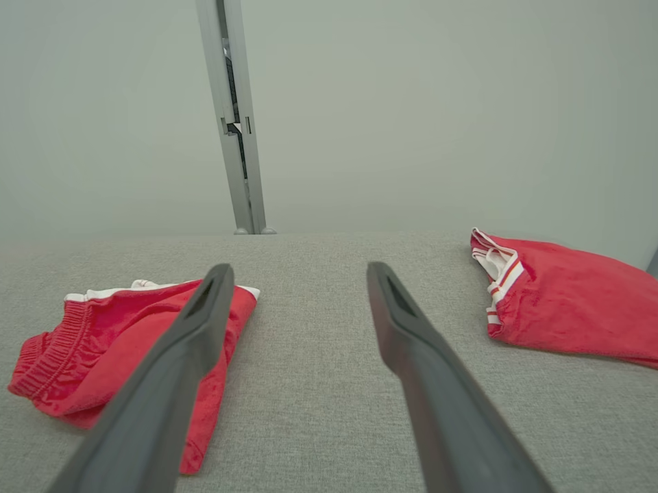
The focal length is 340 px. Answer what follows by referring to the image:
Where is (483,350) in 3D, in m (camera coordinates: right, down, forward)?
(0.131, 0.089, 0.306)

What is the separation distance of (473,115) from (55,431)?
798 millimetres

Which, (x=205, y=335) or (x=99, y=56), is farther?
(x=99, y=56)

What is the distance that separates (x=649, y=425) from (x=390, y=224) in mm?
605

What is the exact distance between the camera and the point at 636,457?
0.232 metres

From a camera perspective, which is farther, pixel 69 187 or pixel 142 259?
pixel 69 187

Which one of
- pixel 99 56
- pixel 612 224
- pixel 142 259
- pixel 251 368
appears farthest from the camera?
pixel 612 224

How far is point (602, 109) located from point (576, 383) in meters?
0.662

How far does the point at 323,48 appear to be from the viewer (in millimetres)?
645

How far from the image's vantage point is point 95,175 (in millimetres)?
762

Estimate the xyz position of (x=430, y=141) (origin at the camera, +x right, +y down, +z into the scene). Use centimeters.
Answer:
(20.9, -21.9, 73.1)

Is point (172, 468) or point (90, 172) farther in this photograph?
point (90, 172)

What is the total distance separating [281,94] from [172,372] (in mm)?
704

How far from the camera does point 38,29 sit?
60.7 centimetres

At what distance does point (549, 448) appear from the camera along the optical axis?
0.235 meters

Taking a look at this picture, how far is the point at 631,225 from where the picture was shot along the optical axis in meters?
0.827

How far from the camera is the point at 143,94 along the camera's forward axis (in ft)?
2.223

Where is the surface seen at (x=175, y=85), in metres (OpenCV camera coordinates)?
(-0.319, -0.339, 0.670)

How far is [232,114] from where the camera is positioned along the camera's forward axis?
2.312 ft

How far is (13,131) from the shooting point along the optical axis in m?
0.707

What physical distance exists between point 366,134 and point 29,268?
0.641m

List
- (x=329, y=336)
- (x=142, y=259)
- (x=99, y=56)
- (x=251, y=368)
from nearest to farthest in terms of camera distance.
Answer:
1. (x=251, y=368)
2. (x=329, y=336)
3. (x=142, y=259)
4. (x=99, y=56)

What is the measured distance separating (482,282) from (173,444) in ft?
1.271
